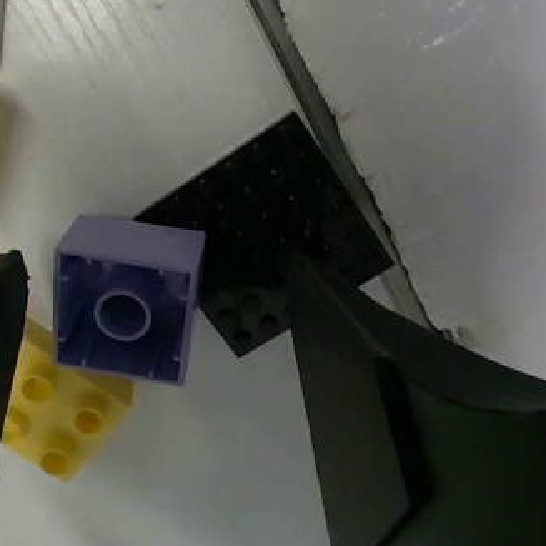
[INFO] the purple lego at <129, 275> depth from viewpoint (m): 0.146
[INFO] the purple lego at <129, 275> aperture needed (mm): 32
